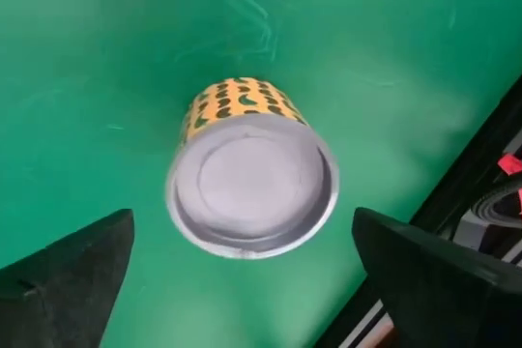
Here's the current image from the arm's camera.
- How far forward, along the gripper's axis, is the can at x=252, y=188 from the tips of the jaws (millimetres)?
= 7
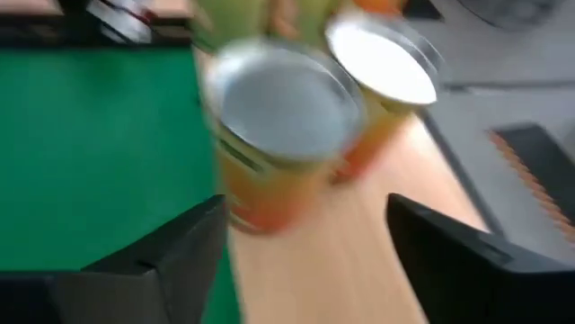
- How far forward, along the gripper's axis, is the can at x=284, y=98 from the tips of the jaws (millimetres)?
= 41
